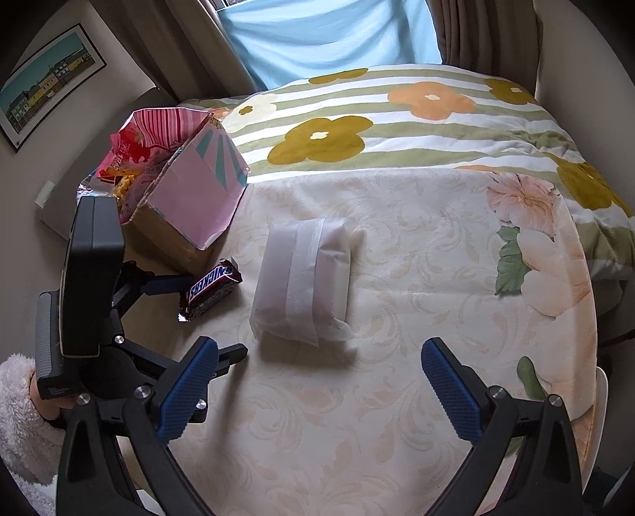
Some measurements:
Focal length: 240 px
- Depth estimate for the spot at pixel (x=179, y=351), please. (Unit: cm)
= 20.4
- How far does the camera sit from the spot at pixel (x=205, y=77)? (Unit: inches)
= 41.2
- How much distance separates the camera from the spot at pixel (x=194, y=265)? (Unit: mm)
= 224
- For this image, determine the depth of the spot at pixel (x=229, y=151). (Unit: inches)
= 10.0
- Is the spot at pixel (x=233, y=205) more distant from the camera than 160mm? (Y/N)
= Y
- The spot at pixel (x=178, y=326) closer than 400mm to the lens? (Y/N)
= Y
